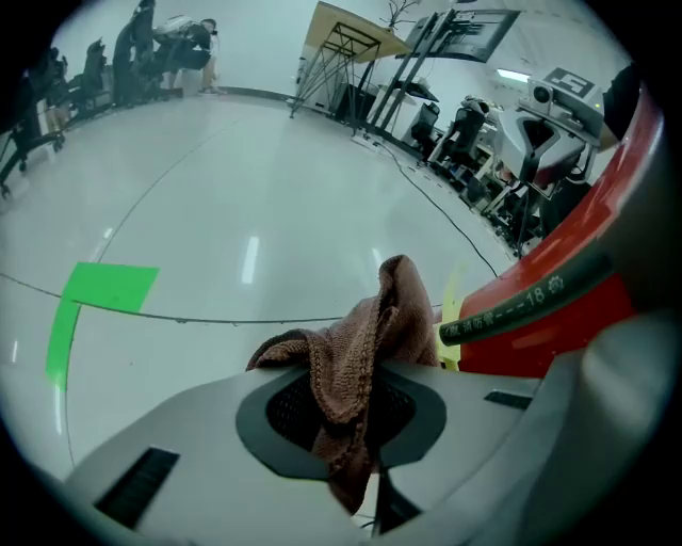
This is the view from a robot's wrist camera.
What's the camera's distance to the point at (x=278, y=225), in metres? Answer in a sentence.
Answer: Seen from the camera, the point at (x=278, y=225) lies at a depth of 0.189 m.
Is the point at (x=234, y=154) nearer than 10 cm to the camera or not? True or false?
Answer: false
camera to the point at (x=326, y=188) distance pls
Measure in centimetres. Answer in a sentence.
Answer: The z-distance from the camera to the point at (x=326, y=188) is 27.8 cm.
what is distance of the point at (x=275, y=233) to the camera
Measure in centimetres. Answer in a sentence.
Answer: From where the picture was taken, the point at (x=275, y=233) is about 18.1 cm away.
